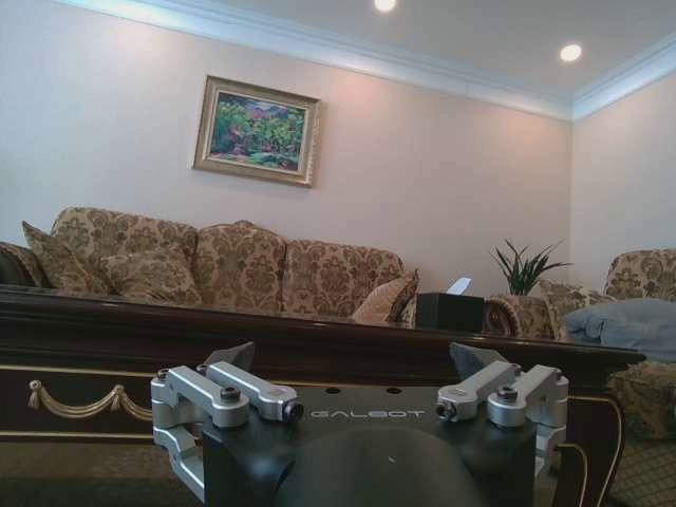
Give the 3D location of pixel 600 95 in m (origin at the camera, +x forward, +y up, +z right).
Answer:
(3.327, 1.312, 2.171)

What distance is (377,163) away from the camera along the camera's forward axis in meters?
3.095

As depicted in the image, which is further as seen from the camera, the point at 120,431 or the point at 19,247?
the point at 19,247

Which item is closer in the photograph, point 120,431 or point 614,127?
point 120,431

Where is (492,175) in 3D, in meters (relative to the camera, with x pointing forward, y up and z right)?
(3.331, 0.655, 1.288)

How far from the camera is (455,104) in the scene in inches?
130.72

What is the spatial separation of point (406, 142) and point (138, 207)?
77.38 inches

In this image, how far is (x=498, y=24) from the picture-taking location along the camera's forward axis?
9.201 ft

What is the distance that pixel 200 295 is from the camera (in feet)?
7.702

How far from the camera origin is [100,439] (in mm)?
589

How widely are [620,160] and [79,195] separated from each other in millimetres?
3803

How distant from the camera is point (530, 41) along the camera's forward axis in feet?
9.651

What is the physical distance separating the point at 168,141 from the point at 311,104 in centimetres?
102.4

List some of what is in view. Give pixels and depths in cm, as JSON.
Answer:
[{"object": "table", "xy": [318, 342], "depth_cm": 68.5}]

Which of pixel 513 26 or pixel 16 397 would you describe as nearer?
pixel 16 397

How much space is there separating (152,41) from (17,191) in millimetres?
1306

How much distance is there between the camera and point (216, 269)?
241.6 centimetres

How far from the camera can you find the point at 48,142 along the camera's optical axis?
2.561m
